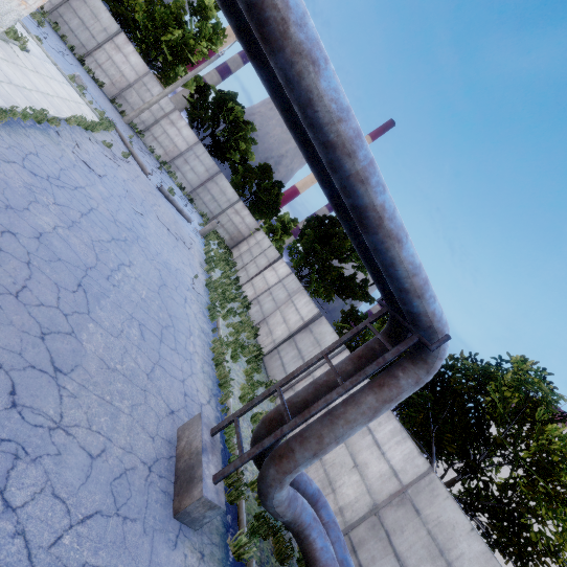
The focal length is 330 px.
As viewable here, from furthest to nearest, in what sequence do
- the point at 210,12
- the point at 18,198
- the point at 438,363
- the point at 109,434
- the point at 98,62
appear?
the point at 210,12 > the point at 98,62 > the point at 18,198 > the point at 438,363 > the point at 109,434

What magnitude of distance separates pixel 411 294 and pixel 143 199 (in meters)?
14.3

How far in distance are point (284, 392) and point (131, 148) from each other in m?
16.2

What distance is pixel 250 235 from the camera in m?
32.1

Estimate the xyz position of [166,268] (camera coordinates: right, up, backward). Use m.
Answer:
(-4.29, 0.58, -12.53)

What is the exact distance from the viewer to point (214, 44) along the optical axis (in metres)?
26.8

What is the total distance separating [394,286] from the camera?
5.02 meters

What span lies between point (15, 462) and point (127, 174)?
48.5 ft

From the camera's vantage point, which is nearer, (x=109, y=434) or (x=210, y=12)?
(x=109, y=434)

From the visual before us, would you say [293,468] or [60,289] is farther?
[60,289]

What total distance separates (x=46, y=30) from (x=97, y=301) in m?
22.8

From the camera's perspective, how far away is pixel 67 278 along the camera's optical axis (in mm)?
6744

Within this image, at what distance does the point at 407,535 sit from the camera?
817 centimetres

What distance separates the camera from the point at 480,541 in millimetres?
7297

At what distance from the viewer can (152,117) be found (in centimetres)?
2646

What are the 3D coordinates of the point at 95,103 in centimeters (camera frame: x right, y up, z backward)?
(-1103, 1067, -1987)

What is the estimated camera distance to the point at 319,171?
4.86 m

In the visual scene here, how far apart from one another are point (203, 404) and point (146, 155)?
21701mm

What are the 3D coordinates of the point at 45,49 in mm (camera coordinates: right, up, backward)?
(-11996, 11848, -17059)

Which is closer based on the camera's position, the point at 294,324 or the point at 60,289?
the point at 60,289

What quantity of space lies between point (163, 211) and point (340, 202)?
1489 centimetres

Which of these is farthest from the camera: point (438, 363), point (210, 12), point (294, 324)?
point (210, 12)

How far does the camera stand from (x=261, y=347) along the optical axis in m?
16.2
